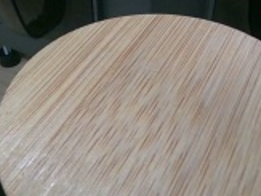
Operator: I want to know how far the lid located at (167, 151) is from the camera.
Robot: 6.1 centimetres
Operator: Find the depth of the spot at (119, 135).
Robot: 6.3 centimetres
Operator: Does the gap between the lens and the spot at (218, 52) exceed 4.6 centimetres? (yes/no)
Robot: yes
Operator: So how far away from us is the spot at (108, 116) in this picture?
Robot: 6.6 centimetres
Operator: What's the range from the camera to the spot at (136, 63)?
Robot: 7.7 centimetres
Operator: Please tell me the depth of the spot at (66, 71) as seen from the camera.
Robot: 7.6 centimetres
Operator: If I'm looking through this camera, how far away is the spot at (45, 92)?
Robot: 7.1 centimetres
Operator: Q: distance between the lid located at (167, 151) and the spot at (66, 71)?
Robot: 2.9 centimetres
